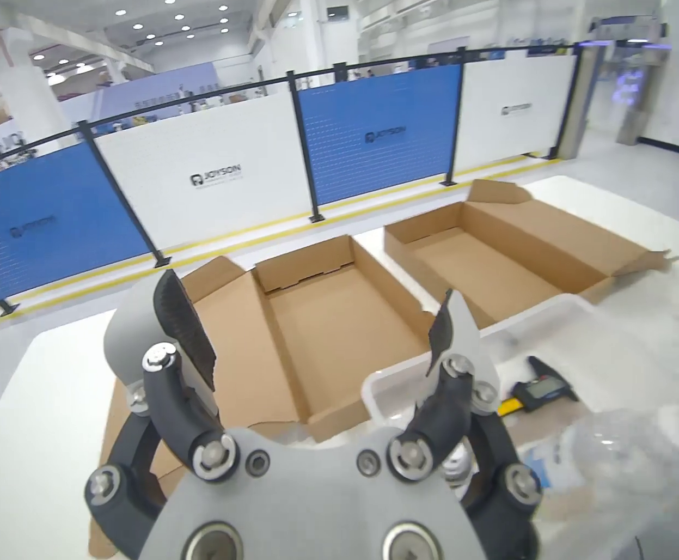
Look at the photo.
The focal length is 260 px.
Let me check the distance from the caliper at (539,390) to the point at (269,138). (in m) 2.27 m
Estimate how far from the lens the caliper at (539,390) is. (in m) 0.32 m
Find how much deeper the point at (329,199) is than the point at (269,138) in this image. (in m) 0.50 m
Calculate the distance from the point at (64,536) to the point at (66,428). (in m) 0.16 m
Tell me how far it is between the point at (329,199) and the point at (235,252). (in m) 1.02 m
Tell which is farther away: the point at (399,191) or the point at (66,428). the point at (399,191)
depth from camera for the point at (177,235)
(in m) 2.20 m
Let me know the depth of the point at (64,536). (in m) 0.24 m
